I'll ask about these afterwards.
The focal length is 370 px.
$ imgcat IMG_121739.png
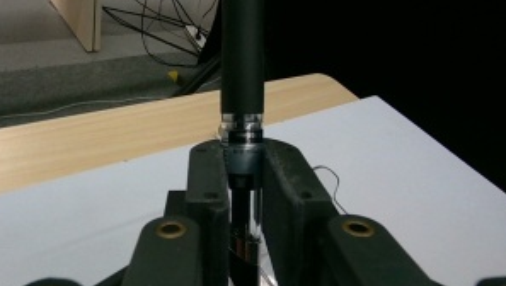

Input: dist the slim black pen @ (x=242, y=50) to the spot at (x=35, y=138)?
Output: ~32.9 cm
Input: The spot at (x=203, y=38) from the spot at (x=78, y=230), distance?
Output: ~187.0 cm
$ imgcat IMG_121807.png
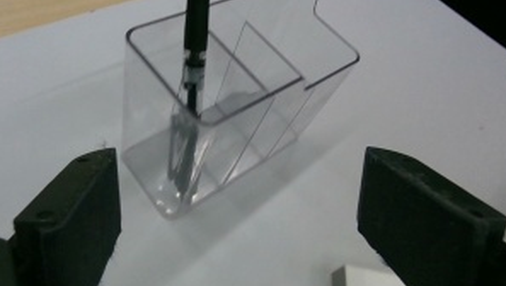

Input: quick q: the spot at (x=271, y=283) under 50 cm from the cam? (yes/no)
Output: Yes
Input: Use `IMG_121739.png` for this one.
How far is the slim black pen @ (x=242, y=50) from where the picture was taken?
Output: ~8.8 cm
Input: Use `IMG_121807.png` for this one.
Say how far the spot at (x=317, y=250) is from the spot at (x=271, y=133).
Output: ~8.6 cm
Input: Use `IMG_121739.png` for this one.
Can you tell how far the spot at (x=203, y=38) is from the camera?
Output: ~201.5 cm
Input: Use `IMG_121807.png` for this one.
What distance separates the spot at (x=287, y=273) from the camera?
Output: ~23.0 cm
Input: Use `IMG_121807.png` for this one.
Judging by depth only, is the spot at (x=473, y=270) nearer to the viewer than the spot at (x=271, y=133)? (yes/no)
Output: Yes
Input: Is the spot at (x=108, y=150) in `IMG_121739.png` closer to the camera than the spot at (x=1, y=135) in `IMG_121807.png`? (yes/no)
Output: No
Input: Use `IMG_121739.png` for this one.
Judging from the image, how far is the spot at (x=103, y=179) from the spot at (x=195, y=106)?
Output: ~18.2 cm
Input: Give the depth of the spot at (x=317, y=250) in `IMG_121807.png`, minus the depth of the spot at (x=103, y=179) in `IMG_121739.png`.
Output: -6.0 cm
